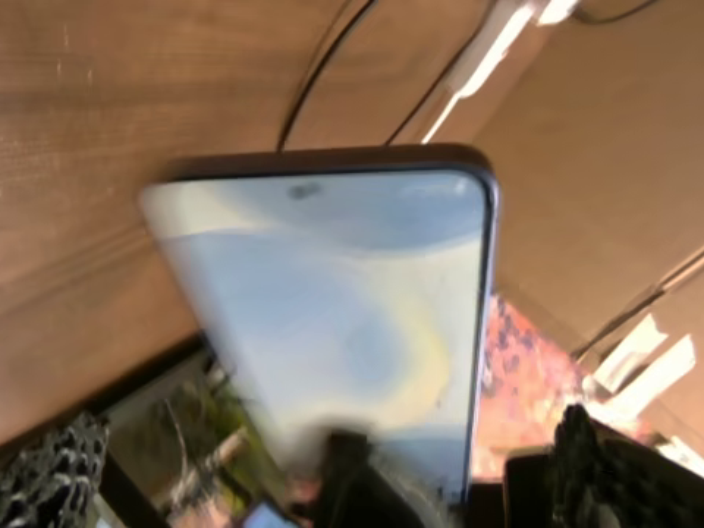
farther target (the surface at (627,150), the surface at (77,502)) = surface at (627,150)
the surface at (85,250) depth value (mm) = 253
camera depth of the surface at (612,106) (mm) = 810
